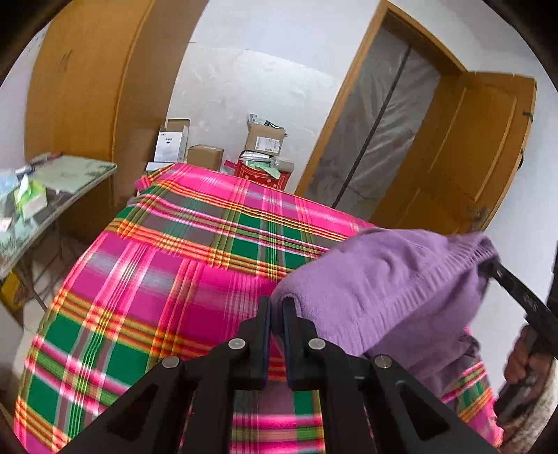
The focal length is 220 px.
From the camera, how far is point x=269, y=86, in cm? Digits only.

97.5

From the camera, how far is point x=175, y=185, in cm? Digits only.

36.0

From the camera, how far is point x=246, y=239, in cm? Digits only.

32.2

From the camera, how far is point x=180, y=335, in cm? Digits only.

17.5

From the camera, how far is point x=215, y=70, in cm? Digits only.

88.4

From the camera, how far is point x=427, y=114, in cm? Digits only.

121.6

